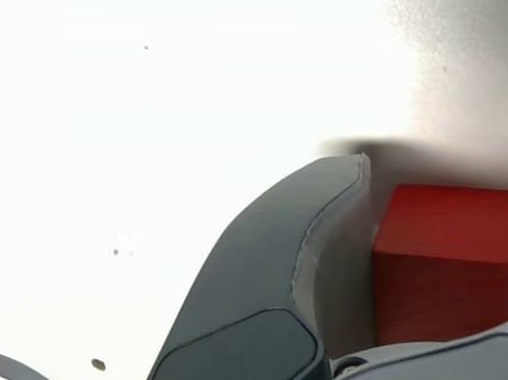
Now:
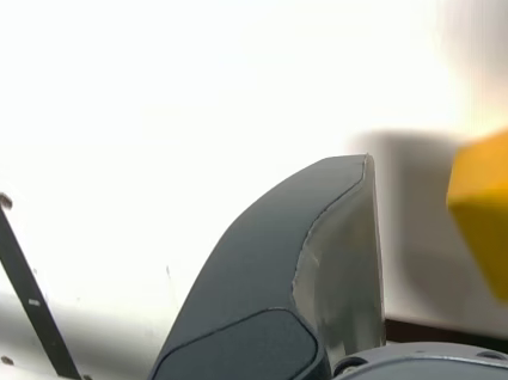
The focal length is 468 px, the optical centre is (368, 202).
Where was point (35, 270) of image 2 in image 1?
out of view
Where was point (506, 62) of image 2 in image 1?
out of view
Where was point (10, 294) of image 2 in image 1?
out of view
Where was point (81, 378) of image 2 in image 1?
out of view
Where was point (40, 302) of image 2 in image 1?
out of view
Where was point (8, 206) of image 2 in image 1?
out of view
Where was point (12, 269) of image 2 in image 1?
out of view
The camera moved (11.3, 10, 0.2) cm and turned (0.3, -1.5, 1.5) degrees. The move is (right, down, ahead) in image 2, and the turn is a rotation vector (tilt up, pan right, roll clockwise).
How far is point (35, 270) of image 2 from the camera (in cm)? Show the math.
Match in image 1: out of view, so can't triangulate
Depth by eye: about 26.0 cm
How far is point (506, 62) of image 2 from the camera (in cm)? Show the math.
Match in image 1: out of view, so can't triangulate
Depth by eye: about 14.9 cm
